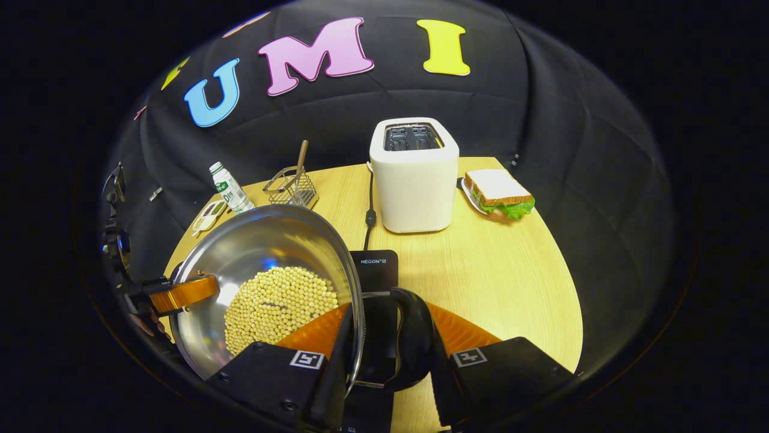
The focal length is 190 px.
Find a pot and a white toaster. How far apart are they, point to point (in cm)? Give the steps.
Pot: pixel (264, 252), depth ≈ 20.8 cm
White toaster: pixel (414, 174), depth ≈ 23.0 cm
Offset in the image plane ≈ 21.9 cm
Depth offset = 23.0 − 20.8 = 2.2 cm
Total distance = √(offset in the image plane² + depth offset²) = √(21.9² + 2.2²) = 22.0 cm
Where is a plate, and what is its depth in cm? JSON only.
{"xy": [473, 200], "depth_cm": 34.1}
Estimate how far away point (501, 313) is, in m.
0.195
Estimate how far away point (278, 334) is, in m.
0.145
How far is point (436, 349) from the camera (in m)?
0.071
